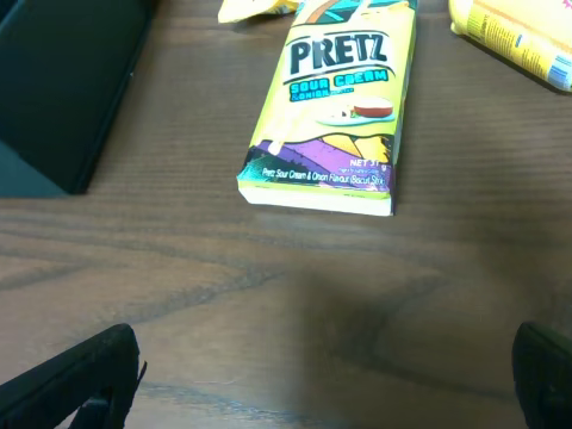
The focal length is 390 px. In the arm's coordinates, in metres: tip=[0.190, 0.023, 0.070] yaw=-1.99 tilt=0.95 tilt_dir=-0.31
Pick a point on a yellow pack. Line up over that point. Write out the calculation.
Yellow pack: at (324, 148)
Where the gripper would land: (348, 386)
Gap right in the image ≈ -0.006 m
Gap up in the image ≈ 0.105 m
Image right, in the arm's axes = (cos(yaw), sin(yaw)) = (cos(-1.99), sin(-1.99)) = (-0.407, -0.913)
Image up, in the arm's axes = (-sin(yaw), cos(yaw)) = (0.913, -0.407)
Move = gap right * image right + gap up * image up = -0.006 * (-0.407, -0.913) + 0.105 * (0.913, -0.407) = (0.098, -0.037) m
Target = tip + move = (0.190, 0.023) + (0.098, -0.037) = (0.288, -0.014) m
Distance to move = sqrt(0.098^2 + (-0.037)^2) = 0.105 m
Lined up to begin with (within 0.02 m)? 0.105 >= 0.02, so no
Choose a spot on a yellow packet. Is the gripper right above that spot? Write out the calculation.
Yellow packet: at (565, 37)
Where the gripper would land: (348, 386)
Gap right in the image ≈ 0.118 m
Gap up in the image ≈ 0.159 m
Image right, in the arm's axes = (cos(yaw), sin(yaw)) = (cos(-1.99), sin(-1.99)) = (-0.407, -0.913)
Image up, in the arm's axes = (-sin(yaw), cos(yaw)) = (0.913, -0.407)
Move = gap right * image right + gap up * image up = 0.118 * (-0.407, -0.913) + 0.159 * (0.913, -0.407) = (0.097, -0.172) m
Target = tip + move = (0.190, 0.023) + (0.097, -0.172) = (0.287, -0.149) m
Distance to move = sqrt(0.097^2 + (-0.172)^2) = 0.197 m
Lined up (within 0.02 m)? 0.197 >= 0.02, so no
